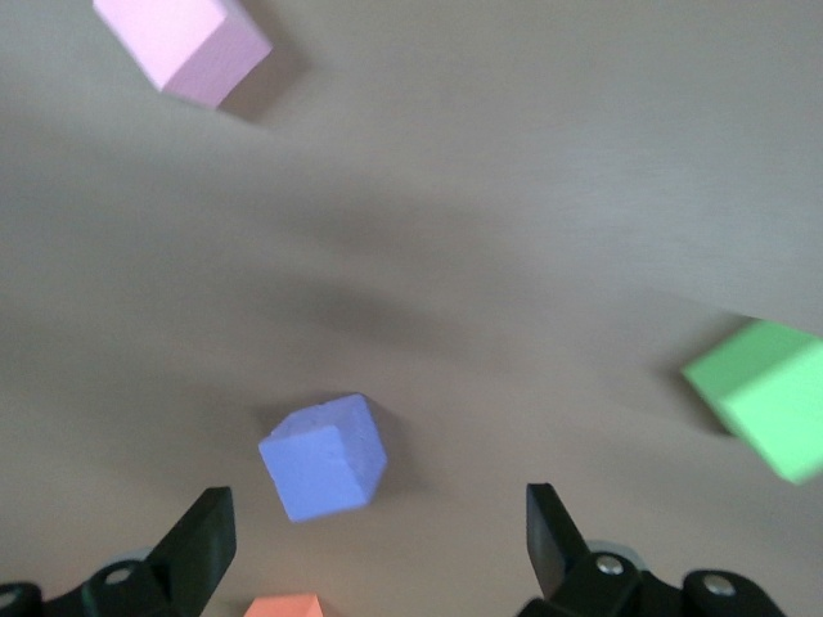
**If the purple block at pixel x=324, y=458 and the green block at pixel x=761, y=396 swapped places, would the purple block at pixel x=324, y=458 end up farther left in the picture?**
no

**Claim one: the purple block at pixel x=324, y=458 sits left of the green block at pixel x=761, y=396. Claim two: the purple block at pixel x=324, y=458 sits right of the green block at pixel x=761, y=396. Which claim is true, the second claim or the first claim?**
the first claim

